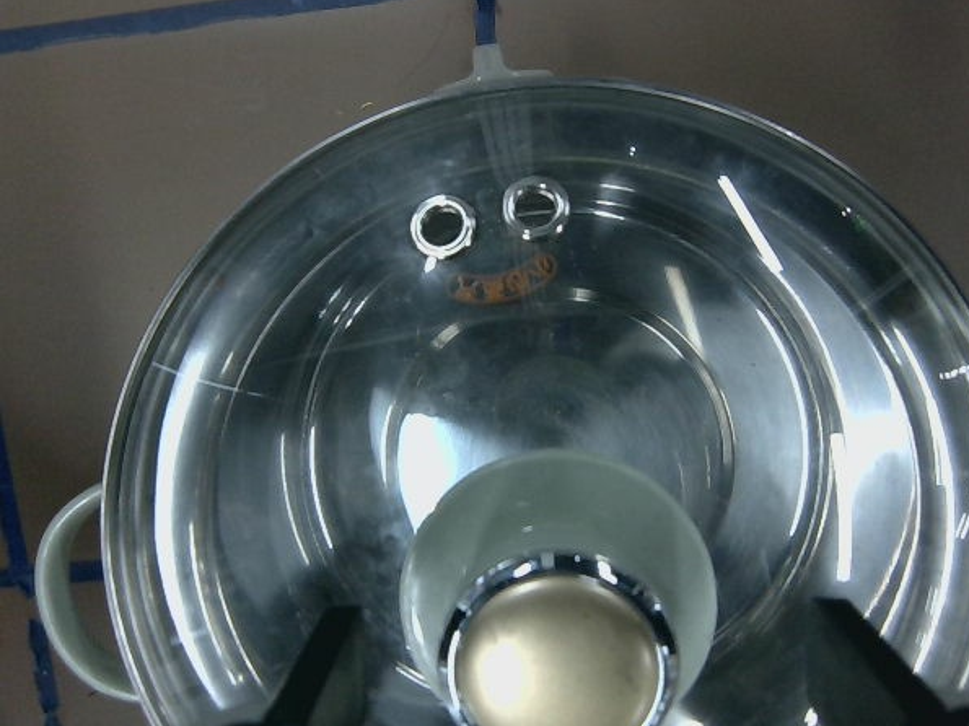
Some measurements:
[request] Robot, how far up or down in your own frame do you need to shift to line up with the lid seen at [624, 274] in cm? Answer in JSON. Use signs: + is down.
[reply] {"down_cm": -7.2}
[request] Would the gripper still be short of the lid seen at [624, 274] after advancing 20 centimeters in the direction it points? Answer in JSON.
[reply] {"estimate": false}
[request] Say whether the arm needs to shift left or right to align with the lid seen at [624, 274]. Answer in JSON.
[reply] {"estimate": "right"}
